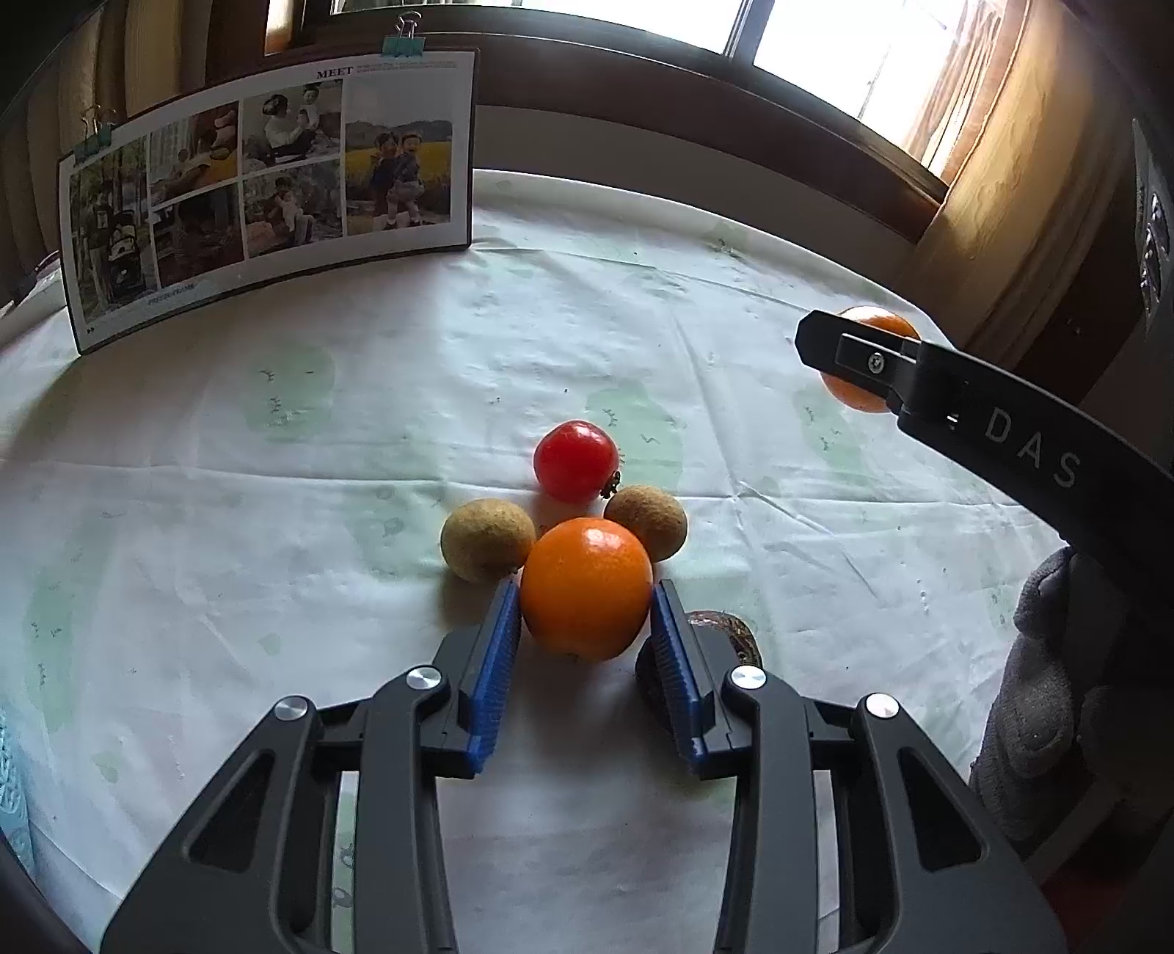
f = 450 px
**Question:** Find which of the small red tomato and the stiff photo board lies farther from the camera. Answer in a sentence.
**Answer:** Looking at the small red tomato and the stiff photo board, the one further back is the stiff photo board.

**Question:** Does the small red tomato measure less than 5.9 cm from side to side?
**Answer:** Yes

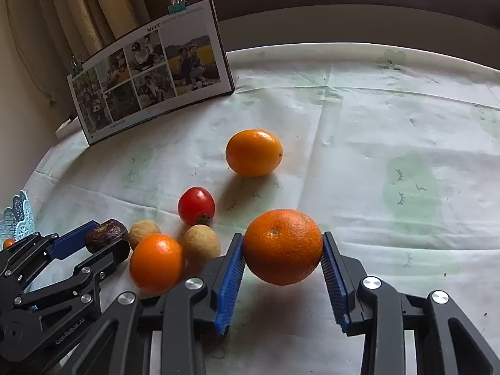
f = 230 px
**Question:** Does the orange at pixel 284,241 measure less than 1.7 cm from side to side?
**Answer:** No

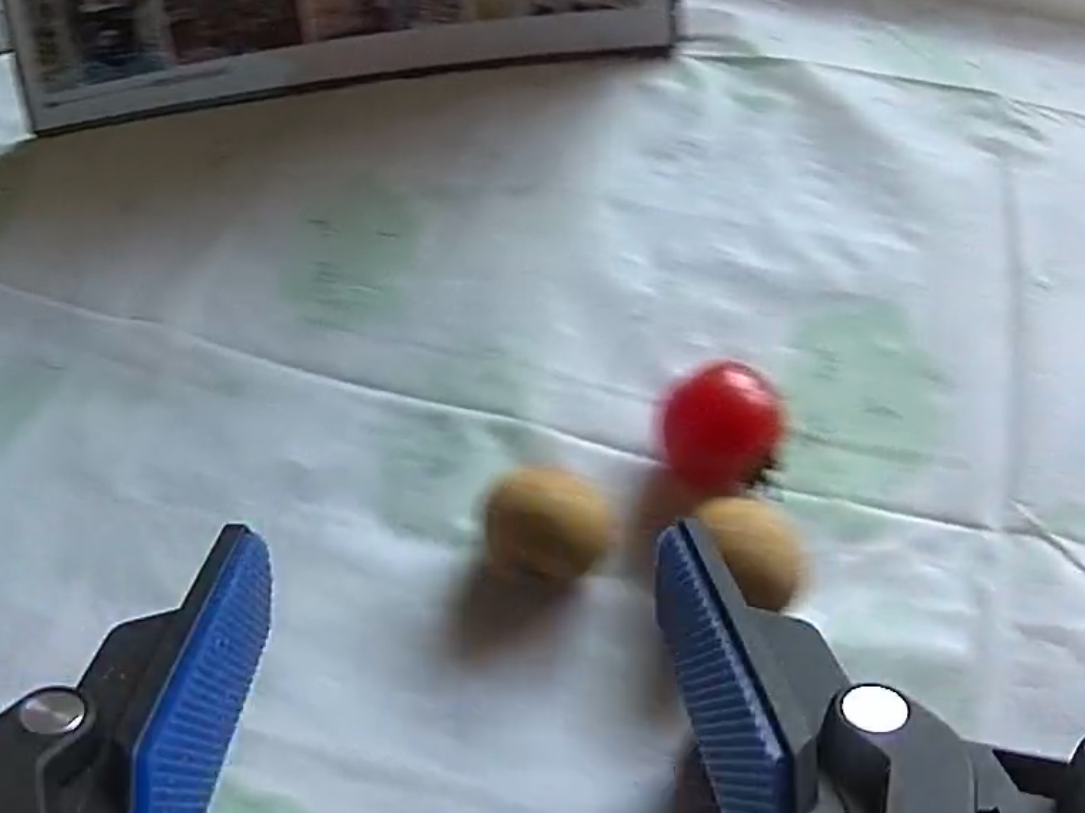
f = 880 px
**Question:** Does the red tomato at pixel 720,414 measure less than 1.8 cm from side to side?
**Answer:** No

